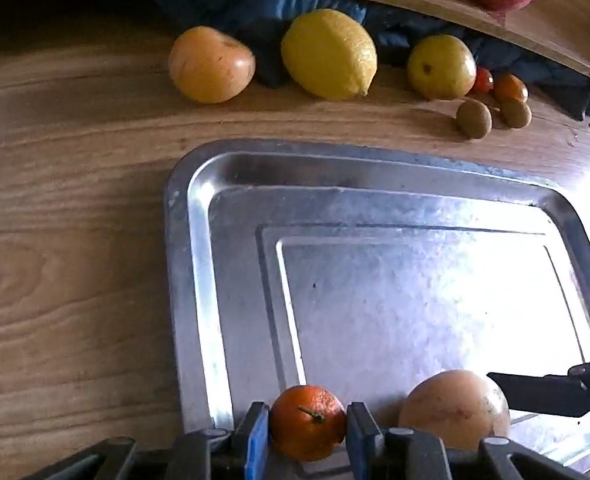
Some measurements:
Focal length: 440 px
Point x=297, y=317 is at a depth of 19.4 cm.
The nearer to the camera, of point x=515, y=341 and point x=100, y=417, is point x=100, y=417.
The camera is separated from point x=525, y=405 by 16.8 cm.
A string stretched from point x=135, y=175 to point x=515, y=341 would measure 22.8 cm.
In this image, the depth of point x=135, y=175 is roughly 20.7 cm.
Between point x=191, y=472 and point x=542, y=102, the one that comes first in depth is point x=191, y=472.
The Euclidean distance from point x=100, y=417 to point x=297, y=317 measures 9.7 cm.
